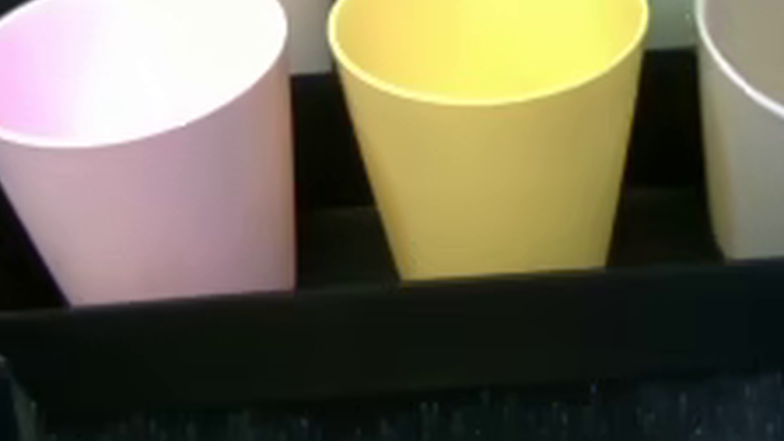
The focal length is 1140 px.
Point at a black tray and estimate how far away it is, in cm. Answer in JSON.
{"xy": [673, 313], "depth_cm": 27.9}
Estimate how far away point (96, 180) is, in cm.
24.9
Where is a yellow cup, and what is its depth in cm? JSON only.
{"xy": [488, 29], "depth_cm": 31.9}
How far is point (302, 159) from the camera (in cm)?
34.6
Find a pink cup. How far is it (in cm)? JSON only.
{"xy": [120, 82], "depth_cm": 30.5}
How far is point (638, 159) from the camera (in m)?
0.35
